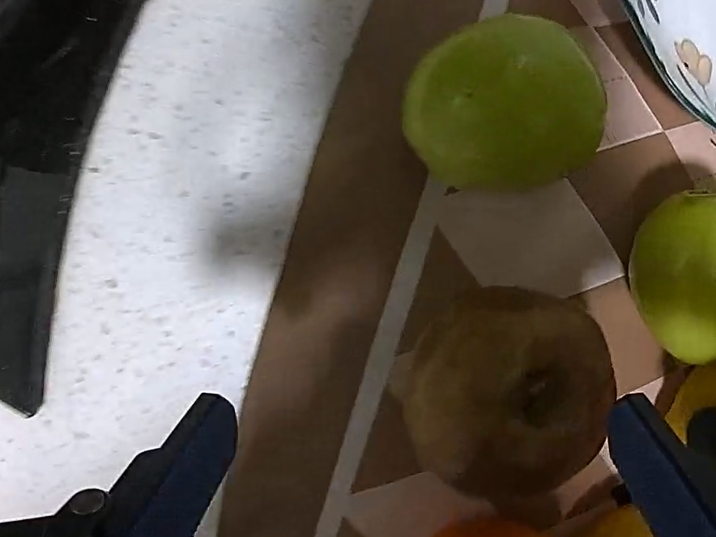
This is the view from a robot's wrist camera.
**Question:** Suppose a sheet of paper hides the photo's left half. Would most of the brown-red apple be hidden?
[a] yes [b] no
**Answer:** b

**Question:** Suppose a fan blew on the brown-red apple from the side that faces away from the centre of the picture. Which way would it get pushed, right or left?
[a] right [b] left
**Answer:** b

